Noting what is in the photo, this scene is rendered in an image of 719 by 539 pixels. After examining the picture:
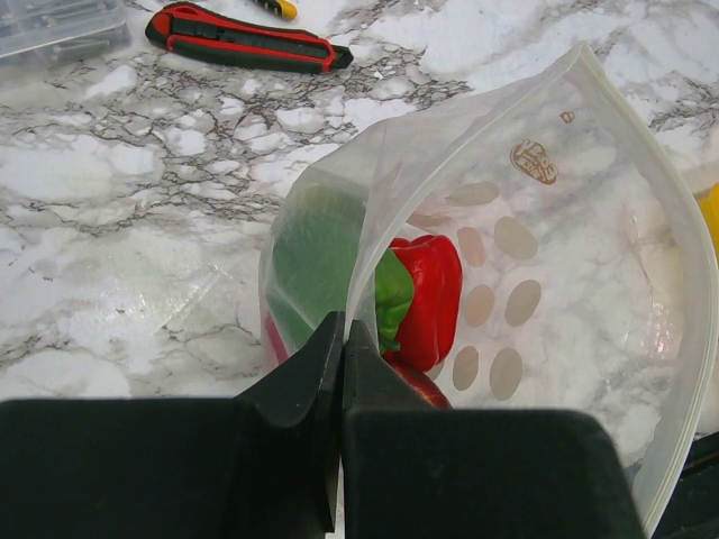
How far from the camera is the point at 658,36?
470 millimetres

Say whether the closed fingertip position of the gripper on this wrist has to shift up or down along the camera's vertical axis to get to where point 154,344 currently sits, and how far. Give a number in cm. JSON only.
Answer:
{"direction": "down", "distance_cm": 3.3}

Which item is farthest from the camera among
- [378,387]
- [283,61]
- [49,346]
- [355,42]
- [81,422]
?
[355,42]

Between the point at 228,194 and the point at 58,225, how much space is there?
123 millimetres

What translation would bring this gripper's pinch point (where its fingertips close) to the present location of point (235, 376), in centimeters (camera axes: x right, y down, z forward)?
(-9.1, 5.9, 18.6)

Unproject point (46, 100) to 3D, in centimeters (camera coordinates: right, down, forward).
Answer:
(-23.6, -13.0, 32.5)

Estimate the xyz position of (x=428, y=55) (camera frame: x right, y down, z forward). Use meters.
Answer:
(0.061, -0.202, 0.403)

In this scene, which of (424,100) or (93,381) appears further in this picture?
(424,100)

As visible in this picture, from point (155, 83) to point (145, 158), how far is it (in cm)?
6.2

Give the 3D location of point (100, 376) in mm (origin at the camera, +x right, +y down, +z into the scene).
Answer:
(-189, 73, 314)

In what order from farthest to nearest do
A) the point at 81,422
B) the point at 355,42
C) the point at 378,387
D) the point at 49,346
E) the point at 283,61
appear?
the point at 355,42 → the point at 283,61 → the point at 49,346 → the point at 378,387 → the point at 81,422

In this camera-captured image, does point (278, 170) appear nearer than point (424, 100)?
Yes

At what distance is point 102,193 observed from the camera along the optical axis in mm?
327

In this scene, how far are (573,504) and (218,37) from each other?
398 mm

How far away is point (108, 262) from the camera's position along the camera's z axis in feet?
1.06

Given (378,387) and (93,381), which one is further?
(93,381)

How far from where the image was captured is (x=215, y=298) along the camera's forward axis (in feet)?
1.11

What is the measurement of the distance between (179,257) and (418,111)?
0.785 ft

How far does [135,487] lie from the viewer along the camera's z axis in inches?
1.13

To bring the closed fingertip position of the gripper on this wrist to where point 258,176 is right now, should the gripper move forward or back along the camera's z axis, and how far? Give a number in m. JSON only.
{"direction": "forward", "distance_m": 0.206}

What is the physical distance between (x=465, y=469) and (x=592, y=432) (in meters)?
0.01

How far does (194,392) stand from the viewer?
327 mm

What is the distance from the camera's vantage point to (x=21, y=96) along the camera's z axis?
0.32 m

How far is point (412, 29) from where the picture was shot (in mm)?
402

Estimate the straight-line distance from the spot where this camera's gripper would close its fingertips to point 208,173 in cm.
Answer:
24.9

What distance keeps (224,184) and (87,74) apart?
131mm

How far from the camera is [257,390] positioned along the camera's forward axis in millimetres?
84
